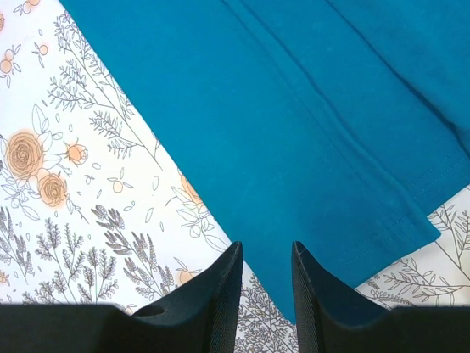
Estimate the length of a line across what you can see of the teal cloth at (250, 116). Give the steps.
Real size ≈ 14.7 cm
Edge pixels: (180, 167), (363, 37)
Size in pixels = sqrt((363 - 180)^2 + (167 - 37)^2) = 224 px
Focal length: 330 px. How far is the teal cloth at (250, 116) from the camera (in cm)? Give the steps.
Distance = focal length * real size / size in pixels = 330 * 14.7 / 224 = 21.7 cm
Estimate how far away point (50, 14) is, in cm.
26.6
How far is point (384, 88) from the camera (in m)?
0.201
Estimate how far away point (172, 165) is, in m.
0.244
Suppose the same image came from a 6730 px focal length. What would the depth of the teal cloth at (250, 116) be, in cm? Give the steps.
Distance = focal length * real size / size in pixels = 6730 * 14.7 / 224 = 441.7 cm
